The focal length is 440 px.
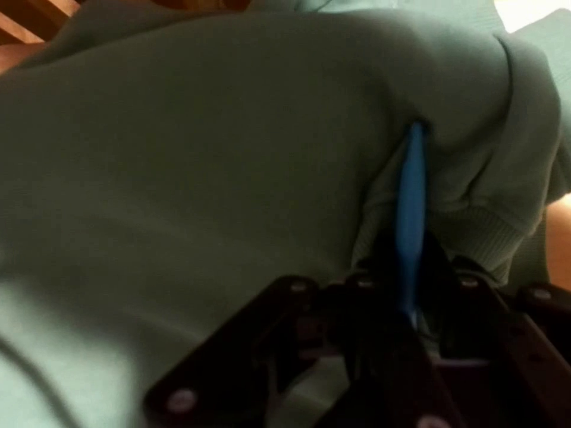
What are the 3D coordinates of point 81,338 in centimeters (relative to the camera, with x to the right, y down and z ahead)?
(-7.7, 4.8, 17.3)

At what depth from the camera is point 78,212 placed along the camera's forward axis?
6.65 inches

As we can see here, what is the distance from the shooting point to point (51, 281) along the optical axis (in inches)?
6.83

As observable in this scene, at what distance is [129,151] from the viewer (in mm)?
164

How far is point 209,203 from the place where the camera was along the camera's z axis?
0.167 meters

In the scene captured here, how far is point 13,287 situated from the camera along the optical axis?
174 mm

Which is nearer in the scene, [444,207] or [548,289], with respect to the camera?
[548,289]

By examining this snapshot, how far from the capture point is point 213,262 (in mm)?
171

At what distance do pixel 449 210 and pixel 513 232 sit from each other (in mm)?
24

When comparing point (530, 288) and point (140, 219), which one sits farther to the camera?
point (140, 219)

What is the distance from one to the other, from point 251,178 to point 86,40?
8.9 cm

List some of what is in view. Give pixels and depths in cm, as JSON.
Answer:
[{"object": "sweater", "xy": [204, 149], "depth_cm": 16.3}, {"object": "blue obj", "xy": [411, 196], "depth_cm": 14.3}]

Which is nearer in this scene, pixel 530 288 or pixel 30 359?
pixel 530 288

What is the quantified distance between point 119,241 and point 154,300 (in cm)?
2.6

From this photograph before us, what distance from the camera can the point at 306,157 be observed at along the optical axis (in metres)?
0.160

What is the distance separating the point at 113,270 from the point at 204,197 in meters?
0.045

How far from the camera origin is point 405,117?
150 millimetres

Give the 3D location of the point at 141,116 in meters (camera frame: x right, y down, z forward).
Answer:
(-0.051, -0.035, 0.162)
